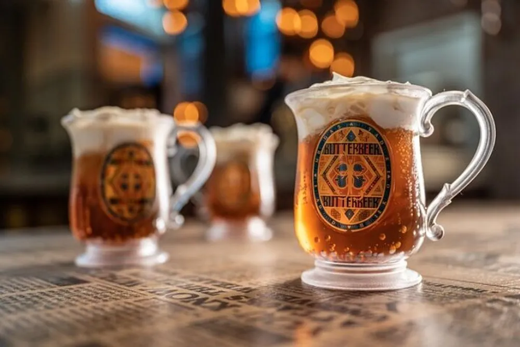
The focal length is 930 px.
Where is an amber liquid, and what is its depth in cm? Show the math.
Position in the image: (390, 222)
Edge pixels: (297, 237), (421, 182)
Size in the image = sqrt((421 - 297)^2 + (237 - 182)^2) = 136 px
Real size ≈ 8.3 cm
Distance from the camera = focal length * real size / size in the image = 930 * 8.3 / 136 = 56.8 cm
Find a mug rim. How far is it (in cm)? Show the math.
Position in the image: (366, 86)
Edge pixels: (285, 97), (431, 90)
Size in the image = sqrt((431 - 285)^2 + (97 - 90)^2) = 146 px
Real size ≈ 9.0 cm
Distance from the camera = focal length * real size / size in the image = 930 * 9.0 / 146 = 57.3 cm
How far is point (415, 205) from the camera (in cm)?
57.5
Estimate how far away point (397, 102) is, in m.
0.570
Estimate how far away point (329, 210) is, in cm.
56.7
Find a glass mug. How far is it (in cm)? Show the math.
Position in the image: (371, 178)
Edge pixels: (346, 289), (391, 83)
Size in the image = sqrt((391 - 346)^2 + (289 - 83)^2) = 211 px
Real size ≈ 13.0 cm
Distance from the camera = focal length * real size / size in the image = 930 * 13.0 / 211 = 57.3 cm
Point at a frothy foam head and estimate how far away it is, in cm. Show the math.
Position in the image: (357, 103)
Edge pixels: (288, 105), (431, 94)
Size in the image = sqrt((431 - 288)^2 + (105 - 94)^2) = 143 px
Real size ≈ 8.8 cm
Distance from the camera = focal length * real size / size in the image = 930 * 8.8 / 143 = 57.2 cm
